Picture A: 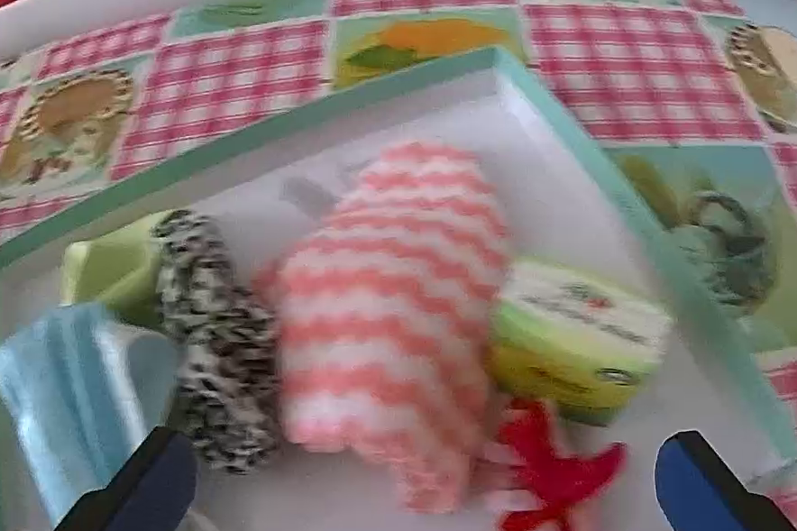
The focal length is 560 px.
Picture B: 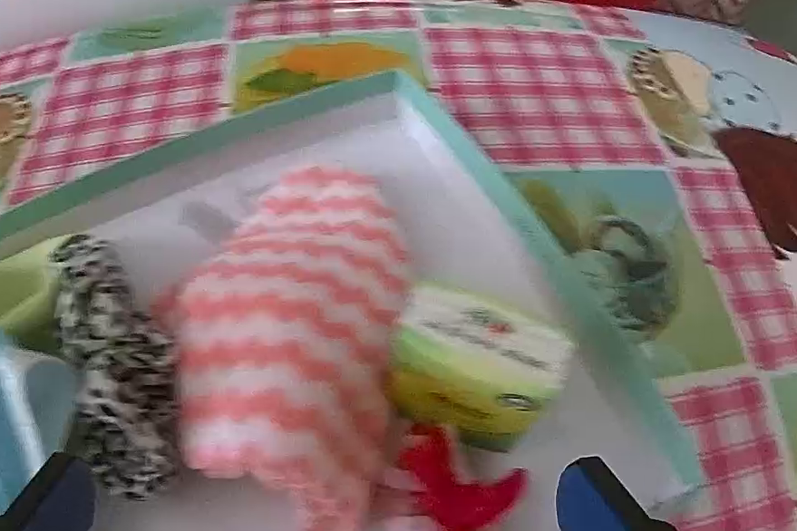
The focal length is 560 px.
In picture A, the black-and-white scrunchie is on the left.
